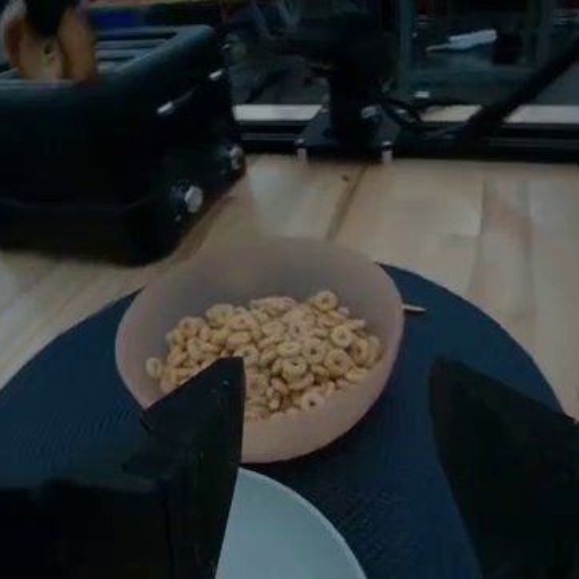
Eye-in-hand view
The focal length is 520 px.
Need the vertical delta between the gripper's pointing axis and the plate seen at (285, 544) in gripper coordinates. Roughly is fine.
15cm down
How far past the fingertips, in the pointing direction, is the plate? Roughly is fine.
11cm
